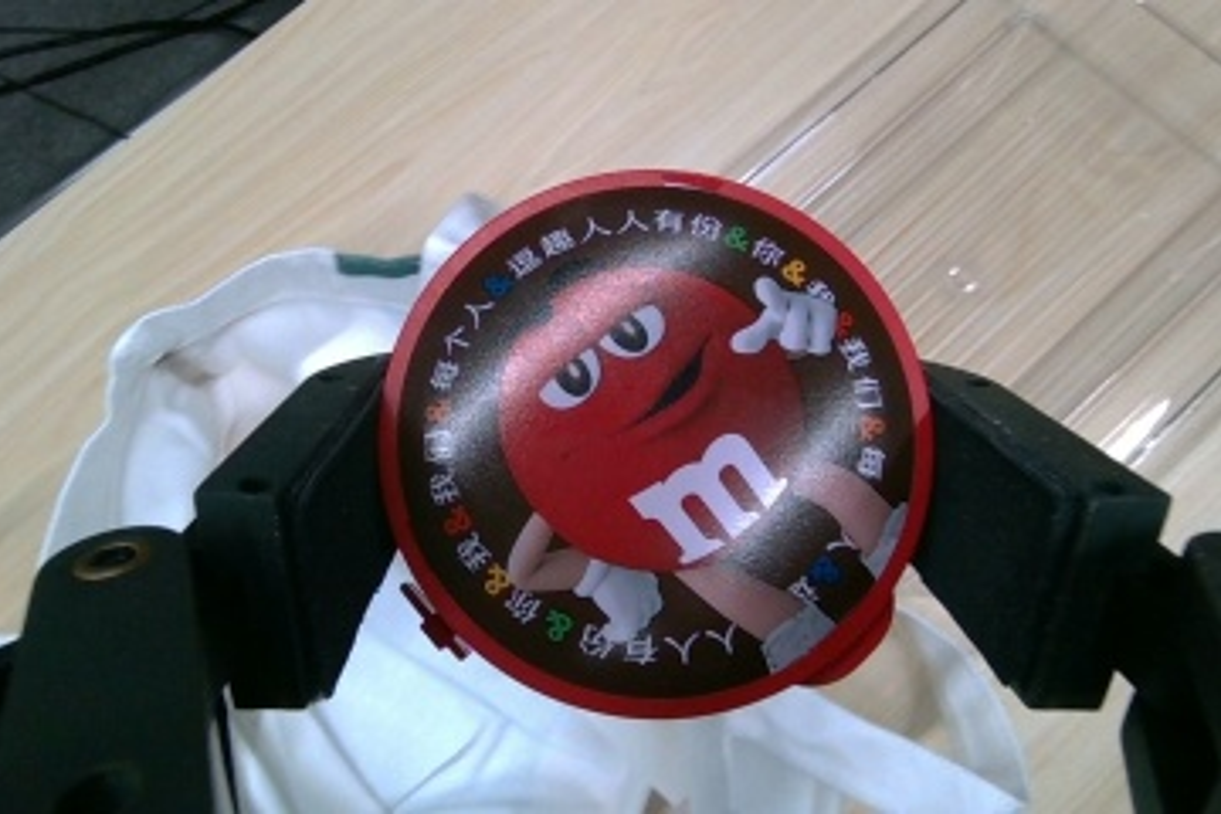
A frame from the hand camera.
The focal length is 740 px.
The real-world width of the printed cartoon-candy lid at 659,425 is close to 2 in.
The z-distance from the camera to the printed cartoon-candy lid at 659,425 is 3 in.
